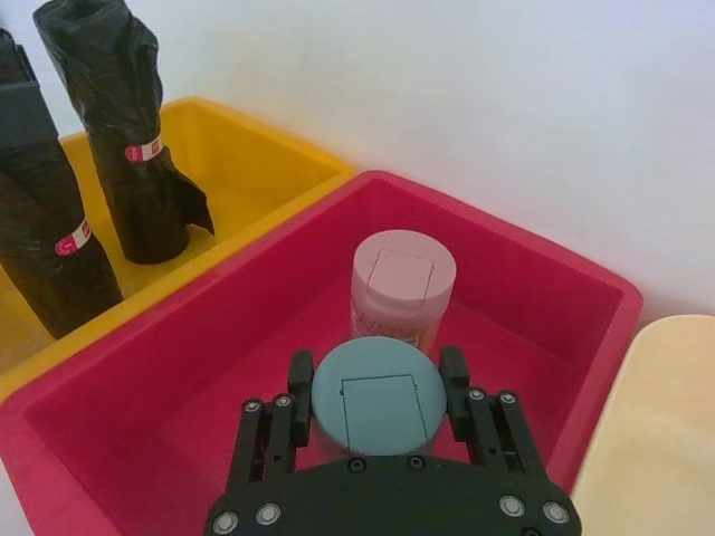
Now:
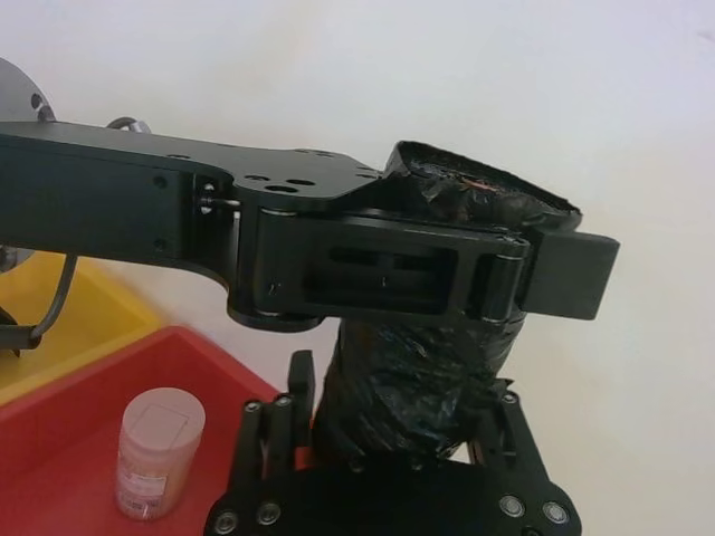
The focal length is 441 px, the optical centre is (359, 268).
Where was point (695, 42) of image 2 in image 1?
out of view
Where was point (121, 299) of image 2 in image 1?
[303, 151]
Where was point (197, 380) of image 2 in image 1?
hidden
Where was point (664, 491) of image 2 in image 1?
out of view
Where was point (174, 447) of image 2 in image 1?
[429, 295]
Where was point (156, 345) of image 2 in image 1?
[359, 193]
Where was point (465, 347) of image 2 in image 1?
on the gripper
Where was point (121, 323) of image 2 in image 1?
[308, 180]
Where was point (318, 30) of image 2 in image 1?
out of view
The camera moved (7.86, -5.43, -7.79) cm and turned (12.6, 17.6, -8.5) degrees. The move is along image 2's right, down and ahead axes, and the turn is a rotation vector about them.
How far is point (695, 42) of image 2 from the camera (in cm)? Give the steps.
Same point in image 1: out of view, so can't triangulate
Estimated depth: about 19.1 cm
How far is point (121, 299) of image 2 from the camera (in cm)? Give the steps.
Same point in image 1: (303, 151)
Lens distortion: small
Corrected for the turn = (303, 151) rotated by (-12.6, -17.6, 8.5) degrees = (172, 228)
Parallax in y = 228 - 299 = -71 px
Pixels from centre = 228 - 268 = -40 px
Depth = (focal length * move down - pixels from centre * move ahead) / parallax = (441 * (-5.43) - (-40) * (-7.79)) / (-71) = (-2394.63 - 311.6) / (-71) = -2706.23 / (-71) = 38.1 cm
